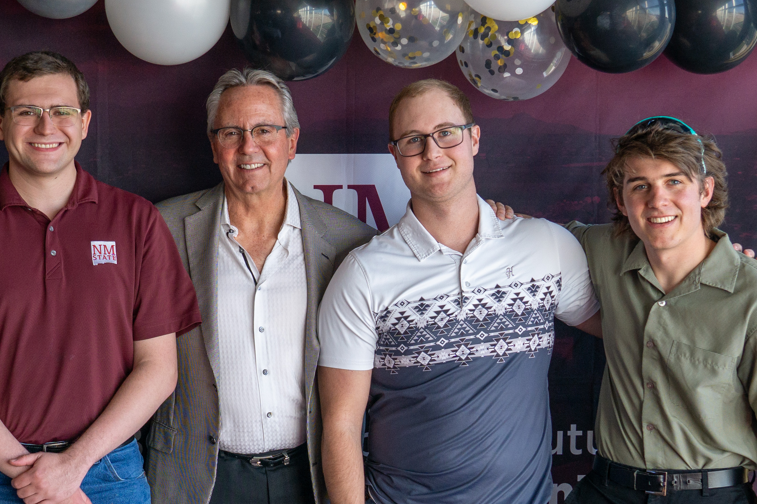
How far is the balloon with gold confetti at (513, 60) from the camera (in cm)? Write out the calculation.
Opposite edges: (455, 54), (571, 54)
True size: about 29.3 cm
Size in pixels = 571 - 455 = 116 px
Focal length: about 1050 px
Depth = focal length * true size / size in pixels = 1050 * 29.3 / 116 = 265.2 cm
